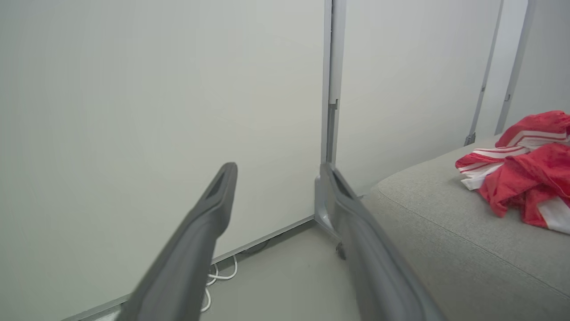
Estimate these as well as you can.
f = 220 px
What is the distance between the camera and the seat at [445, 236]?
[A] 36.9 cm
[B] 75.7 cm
A

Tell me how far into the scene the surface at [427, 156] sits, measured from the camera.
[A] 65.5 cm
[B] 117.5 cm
B

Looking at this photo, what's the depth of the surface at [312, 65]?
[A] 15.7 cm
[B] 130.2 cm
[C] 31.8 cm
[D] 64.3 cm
D

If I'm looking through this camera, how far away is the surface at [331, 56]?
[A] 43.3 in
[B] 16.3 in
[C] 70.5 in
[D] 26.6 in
D

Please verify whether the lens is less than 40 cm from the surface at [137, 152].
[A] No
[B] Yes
A

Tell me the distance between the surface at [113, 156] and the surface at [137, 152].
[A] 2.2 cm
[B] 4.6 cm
B

